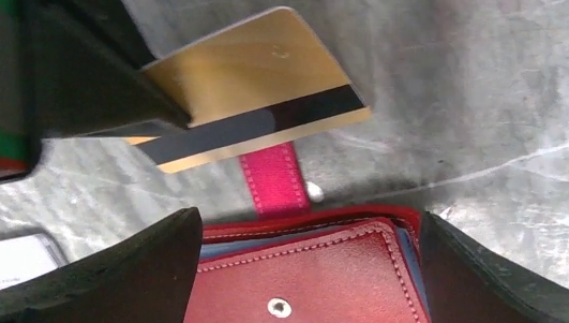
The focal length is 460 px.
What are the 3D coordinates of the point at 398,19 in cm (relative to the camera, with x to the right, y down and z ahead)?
(3.3, -4.1, 13.3)

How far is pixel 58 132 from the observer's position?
9.2 cm

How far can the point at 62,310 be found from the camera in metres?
0.08

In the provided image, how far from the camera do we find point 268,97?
140 millimetres

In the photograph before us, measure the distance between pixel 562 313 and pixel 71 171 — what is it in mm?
186

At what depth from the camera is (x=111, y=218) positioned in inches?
8.06

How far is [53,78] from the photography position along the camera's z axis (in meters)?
0.08

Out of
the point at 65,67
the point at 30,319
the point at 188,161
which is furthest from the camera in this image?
the point at 188,161

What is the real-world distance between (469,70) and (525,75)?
1.6cm

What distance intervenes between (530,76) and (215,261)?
12.3cm

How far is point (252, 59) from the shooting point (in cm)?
12.8

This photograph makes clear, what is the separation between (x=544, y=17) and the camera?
0.394 ft

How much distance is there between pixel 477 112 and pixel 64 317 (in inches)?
4.67

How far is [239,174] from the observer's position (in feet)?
0.57

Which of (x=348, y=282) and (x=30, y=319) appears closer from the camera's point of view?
(x=30, y=319)

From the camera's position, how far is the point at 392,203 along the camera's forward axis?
0.524 ft

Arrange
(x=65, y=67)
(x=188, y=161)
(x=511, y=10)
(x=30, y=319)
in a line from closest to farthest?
(x=30, y=319), (x=65, y=67), (x=511, y=10), (x=188, y=161)

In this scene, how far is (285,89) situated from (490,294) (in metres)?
0.08

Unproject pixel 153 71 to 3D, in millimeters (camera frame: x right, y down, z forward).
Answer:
(-35, -24, 130)

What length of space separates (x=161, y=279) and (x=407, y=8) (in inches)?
3.92

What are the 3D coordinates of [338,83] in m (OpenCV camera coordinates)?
(0.016, -0.022, 0.133)

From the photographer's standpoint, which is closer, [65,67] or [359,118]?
[65,67]
